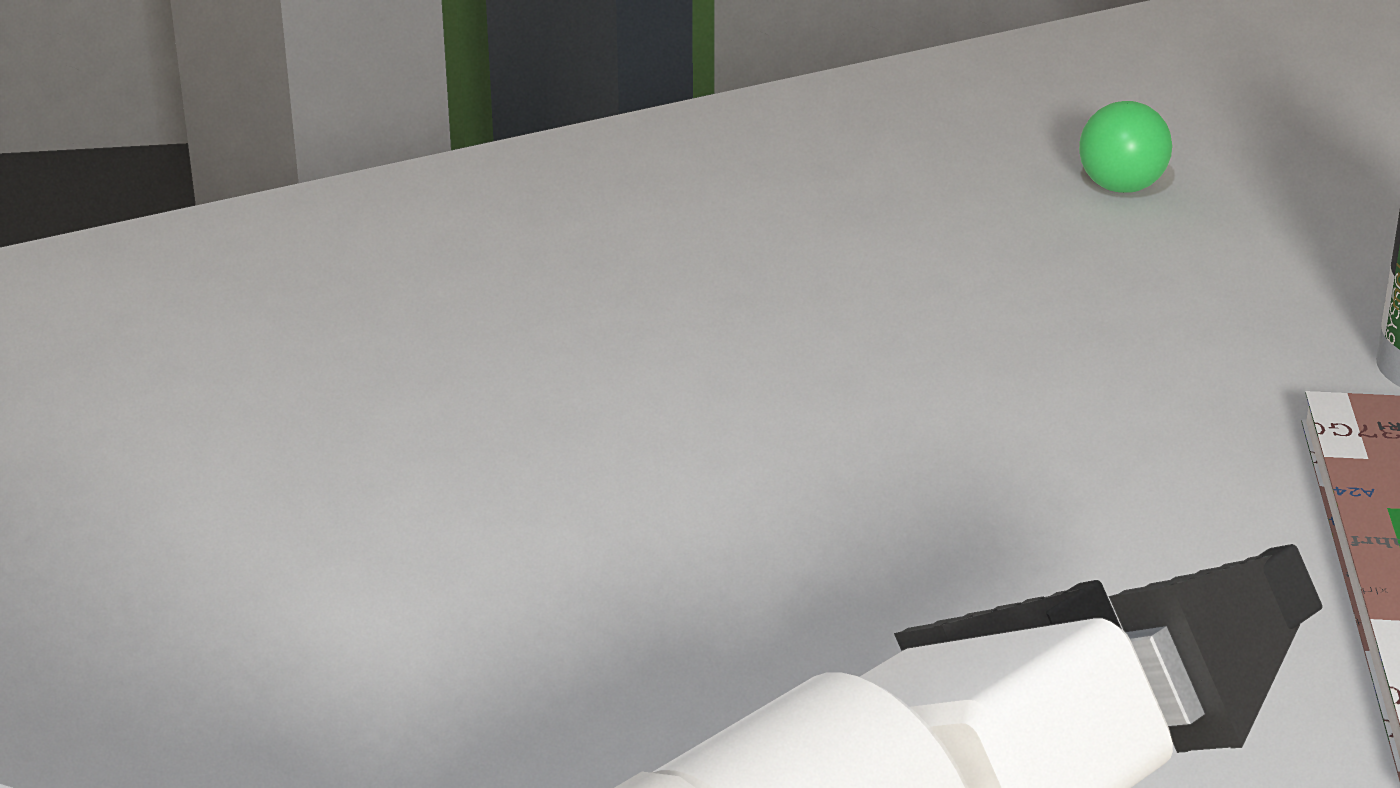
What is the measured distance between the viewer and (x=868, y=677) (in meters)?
0.526

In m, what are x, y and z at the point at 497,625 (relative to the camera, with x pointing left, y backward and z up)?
(0.066, -0.704, -0.075)

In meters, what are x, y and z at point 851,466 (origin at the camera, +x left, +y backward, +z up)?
(-0.056, -0.794, -0.027)

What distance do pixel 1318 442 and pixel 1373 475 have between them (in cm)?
3.6

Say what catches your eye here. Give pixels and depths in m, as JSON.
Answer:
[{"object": "ball", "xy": [1125, 146], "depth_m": 0.993}]

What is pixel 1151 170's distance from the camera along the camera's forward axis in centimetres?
99.9

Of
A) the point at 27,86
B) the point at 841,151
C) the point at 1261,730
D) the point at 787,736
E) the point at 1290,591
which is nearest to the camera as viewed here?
the point at 787,736

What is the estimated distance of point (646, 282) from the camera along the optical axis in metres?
0.935

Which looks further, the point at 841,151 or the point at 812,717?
the point at 841,151

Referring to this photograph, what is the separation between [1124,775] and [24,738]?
34.8cm

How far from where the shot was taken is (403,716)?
2.167 ft

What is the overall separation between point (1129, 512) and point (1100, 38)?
520 mm

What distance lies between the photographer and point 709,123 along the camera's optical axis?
110.4 cm

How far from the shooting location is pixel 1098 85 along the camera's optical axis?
115.0 cm

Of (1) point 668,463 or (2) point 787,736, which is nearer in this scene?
(2) point 787,736

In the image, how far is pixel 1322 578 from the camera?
0.726 metres

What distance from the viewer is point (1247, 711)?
48.1 cm

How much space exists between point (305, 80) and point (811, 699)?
1867mm
